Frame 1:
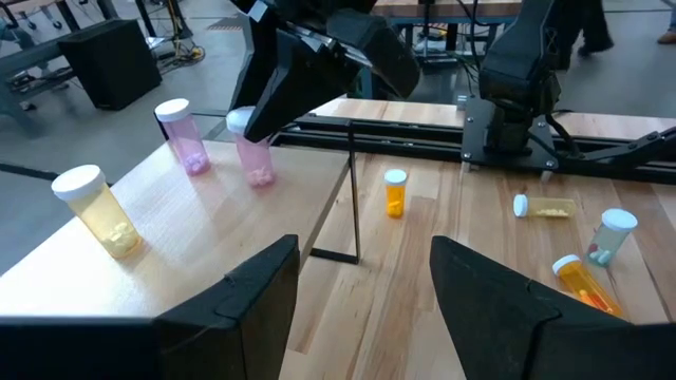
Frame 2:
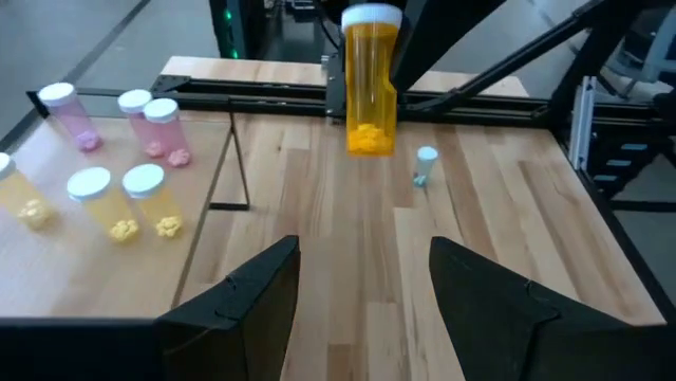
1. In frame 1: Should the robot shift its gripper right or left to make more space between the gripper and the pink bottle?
right
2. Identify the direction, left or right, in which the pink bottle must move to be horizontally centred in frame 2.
right
